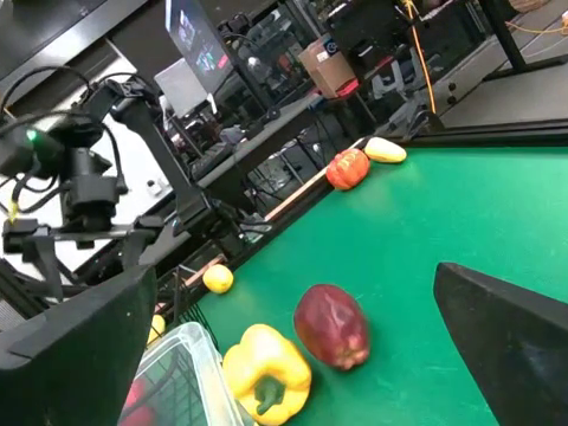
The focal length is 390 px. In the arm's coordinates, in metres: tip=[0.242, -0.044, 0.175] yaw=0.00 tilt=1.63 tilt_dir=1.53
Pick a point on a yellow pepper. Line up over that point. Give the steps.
Yellow pepper: pixel (265, 369)
Where the gripper would land: below the image
Error right in the image ≈ -0.109 m
Error up in the image ≈ 0.174 m
Image right, in the arm's axes = (cos(yaw), sin(yaw)) = (cos(0.00), sin(0.00)) = (1.000, 0.000)
Image up, in the arm's axes = (-sin(yaw), cos(yaw)) = (0.000, 1.000)
Move = error right × image right + error up × image up = -0.109 × (1.000, 0.000) + 0.174 × (0.000, 1.000) = (-0.109, 0.174) m
Goal = tip + move = (0.242, -0.044) + (-0.109, 0.174) = (0.133, 0.130) m
Distance to move = √((-0.109)² + 0.174²) = 0.205 m
Lined up before the move (within 0.02 m)? 0.205 ≥ 0.02, so no
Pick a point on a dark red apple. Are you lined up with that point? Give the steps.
Dark red apple: pixel (330, 328)
Where the gripper would land: below the image
Error right in the image ≈ -0.046 m
Error up in the image ≈ 0.188 m
Image right, in the arm's axes = (cos(yaw), sin(yaw)) = (cos(0.00), sin(0.00)) = (1.000, 0.000)
Image up, in the arm's axes = (-sin(yaw), cos(yaw)) = (0.000, 1.000)
Move = error right × image right + error up × image up = -0.046 × (1.000, 0.000) + 0.188 × (0.000, 1.000) = (-0.046, 0.188) m
Goal = tip + move = (0.242, -0.044) + (-0.046, 0.188) = (0.196, 0.144) m
Distance to move = √((-0.046)² + 0.188²) = 0.194 m
Lined up (within 0.02 m)? 0.194 ≥ 0.02, so no
